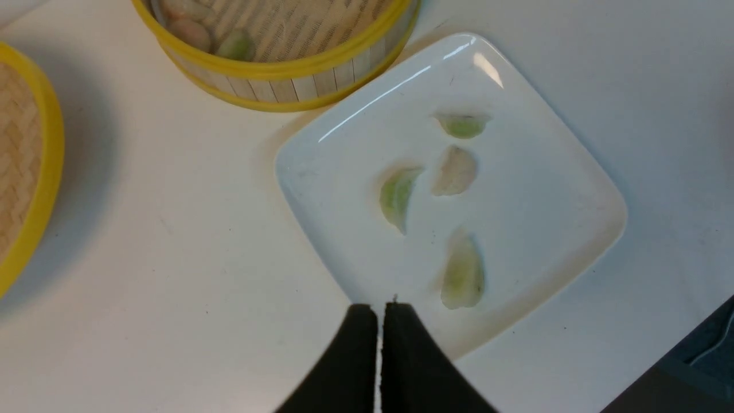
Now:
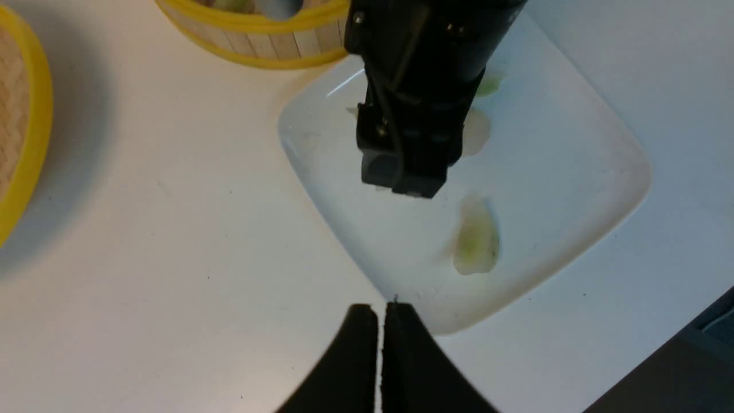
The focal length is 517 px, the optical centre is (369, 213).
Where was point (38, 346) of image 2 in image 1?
[43, 377]
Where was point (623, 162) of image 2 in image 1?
[600, 201]
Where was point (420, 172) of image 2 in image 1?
moved
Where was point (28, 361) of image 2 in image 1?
[33, 392]
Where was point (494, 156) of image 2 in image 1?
[480, 194]
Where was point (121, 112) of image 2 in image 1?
[127, 152]
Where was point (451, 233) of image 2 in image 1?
[440, 268]
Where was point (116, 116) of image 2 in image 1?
[122, 156]
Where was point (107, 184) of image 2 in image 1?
[112, 220]
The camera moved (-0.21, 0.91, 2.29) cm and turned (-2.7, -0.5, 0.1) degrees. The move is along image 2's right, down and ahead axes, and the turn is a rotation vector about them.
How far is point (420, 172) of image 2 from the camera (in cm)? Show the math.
Match in image 1: it moved, so can't triangulate
Depth ≈ 23.1 cm
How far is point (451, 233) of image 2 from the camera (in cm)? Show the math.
Match in image 1: (440, 268)
Lens distortion: small
Without the rotation = (440, 268) rotated by (2.7, 0.5, -0.1) degrees = (444, 243)
Parallax in y = 243 - 233 = 10 px
Pixels from centre = 243 - 213 = 30 px
Depth = (focal length * move down - pixels from centre * move ahead) / parallax = (517 * 0.91 - 30 * 2.29) / 10 = (470.47 - 68.7) / 10 = 401.77 / 10 = 40.2 cm
